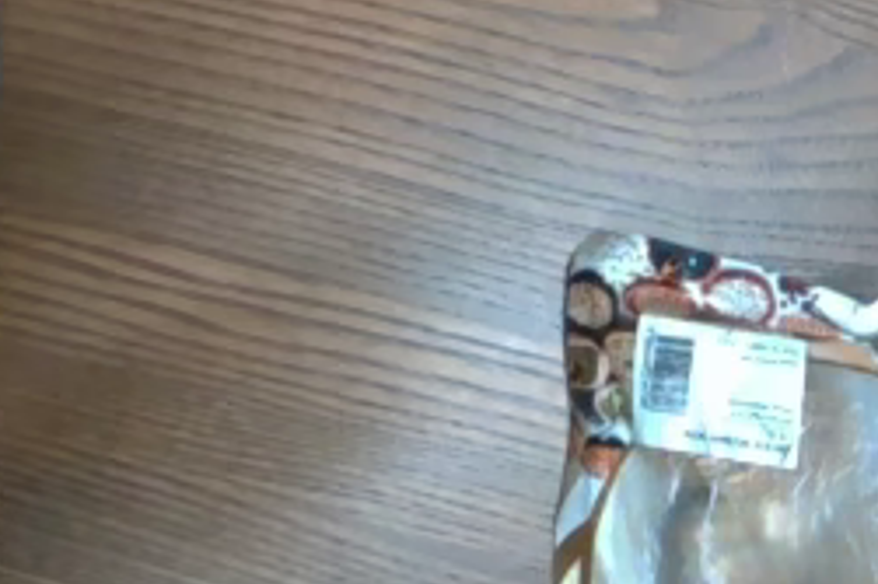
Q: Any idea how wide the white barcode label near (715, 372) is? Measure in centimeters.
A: 4.8 centimeters.
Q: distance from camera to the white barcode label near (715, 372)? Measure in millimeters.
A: 339 millimeters.
